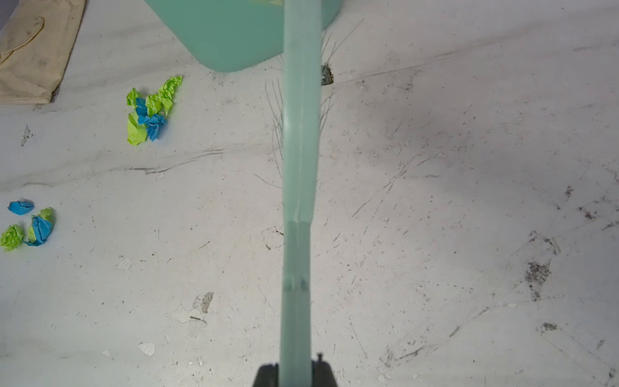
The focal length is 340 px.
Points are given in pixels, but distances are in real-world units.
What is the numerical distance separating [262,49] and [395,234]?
0.22 metres

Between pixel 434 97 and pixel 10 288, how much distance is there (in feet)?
1.62

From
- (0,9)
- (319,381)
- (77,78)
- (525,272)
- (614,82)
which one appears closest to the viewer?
(319,381)

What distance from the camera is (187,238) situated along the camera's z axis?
0.34 metres

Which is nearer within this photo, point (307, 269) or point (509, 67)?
point (307, 269)

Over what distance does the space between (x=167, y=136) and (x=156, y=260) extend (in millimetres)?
130

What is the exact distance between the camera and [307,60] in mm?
89

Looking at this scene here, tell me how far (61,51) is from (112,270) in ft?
1.02

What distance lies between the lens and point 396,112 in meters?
0.33

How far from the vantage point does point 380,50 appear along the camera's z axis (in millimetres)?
350

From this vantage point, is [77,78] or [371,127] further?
[77,78]

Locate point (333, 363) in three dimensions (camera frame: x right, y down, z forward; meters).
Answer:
(0.019, 0.131, 0.281)

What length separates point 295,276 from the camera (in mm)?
86

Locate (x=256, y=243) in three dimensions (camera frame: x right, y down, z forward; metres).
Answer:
(-0.052, 0.044, 0.322)

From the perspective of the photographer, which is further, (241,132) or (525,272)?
(241,132)

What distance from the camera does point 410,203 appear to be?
0.30 m

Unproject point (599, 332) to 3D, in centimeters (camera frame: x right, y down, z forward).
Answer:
(20.6, 9.3, 25.4)

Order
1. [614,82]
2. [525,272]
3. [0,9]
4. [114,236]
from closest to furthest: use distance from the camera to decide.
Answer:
[525,272]
[614,82]
[114,236]
[0,9]

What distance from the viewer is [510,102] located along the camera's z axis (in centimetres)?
31.0

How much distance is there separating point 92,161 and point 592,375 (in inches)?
19.81

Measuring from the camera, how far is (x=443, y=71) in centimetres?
33.0

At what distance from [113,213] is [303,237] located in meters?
0.35

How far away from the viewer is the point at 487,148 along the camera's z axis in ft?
0.99
